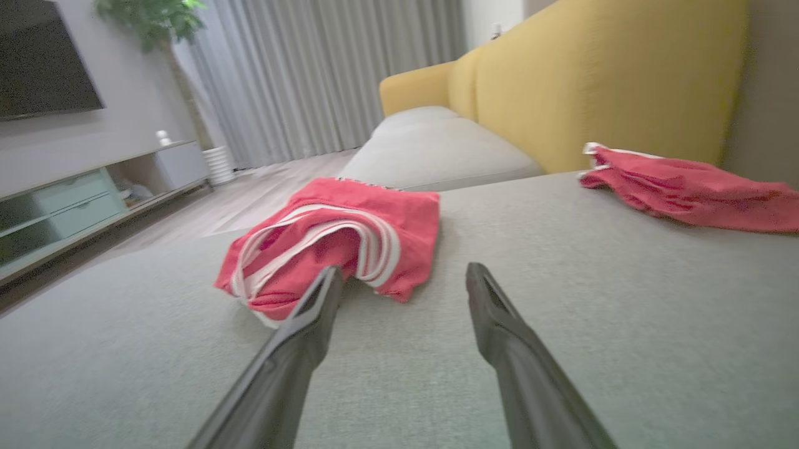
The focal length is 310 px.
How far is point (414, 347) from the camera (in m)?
0.223
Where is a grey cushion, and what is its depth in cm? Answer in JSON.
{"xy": [431, 151], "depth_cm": 87.1}
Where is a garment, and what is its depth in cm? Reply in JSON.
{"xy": [353, 225], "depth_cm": 23.0}
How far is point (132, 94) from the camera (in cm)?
259.8
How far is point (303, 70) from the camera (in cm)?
346.0
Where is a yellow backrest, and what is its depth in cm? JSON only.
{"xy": [614, 70], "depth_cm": 54.0}
